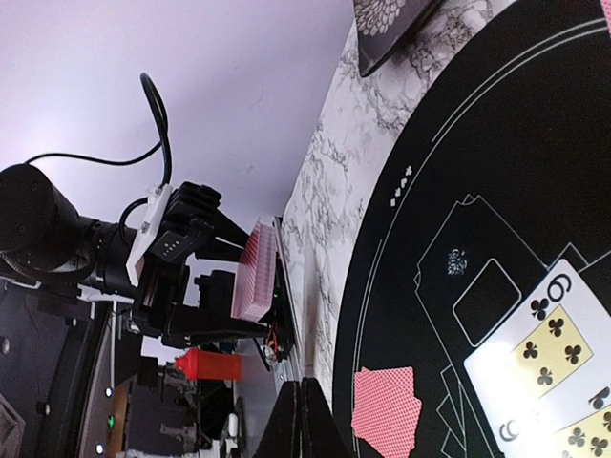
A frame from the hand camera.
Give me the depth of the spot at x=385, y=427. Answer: 0.224 m
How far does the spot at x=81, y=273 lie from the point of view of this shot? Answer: 0.212 m
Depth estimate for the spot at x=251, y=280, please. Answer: 0.220 m
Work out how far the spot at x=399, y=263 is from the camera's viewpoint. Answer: 0.258 m
